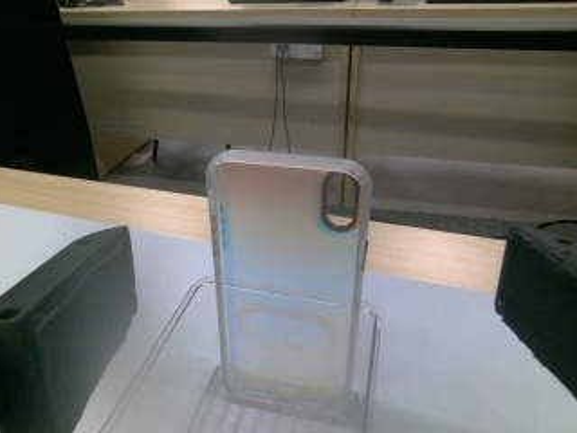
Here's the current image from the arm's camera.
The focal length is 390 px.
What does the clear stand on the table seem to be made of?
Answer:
It seems to be made of clear plastic, perhaps acrylic.
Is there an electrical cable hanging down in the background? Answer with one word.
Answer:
Yes
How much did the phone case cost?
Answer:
The photo doesn't show what the phone case cost, so I can't tell.
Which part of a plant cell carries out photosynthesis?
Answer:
The chloroplast
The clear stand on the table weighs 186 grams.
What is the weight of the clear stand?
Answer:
The clear stand weighs 186 grams.
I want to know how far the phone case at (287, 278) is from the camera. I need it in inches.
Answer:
7.8 inches
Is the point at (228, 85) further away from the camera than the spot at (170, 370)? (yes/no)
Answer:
Yes
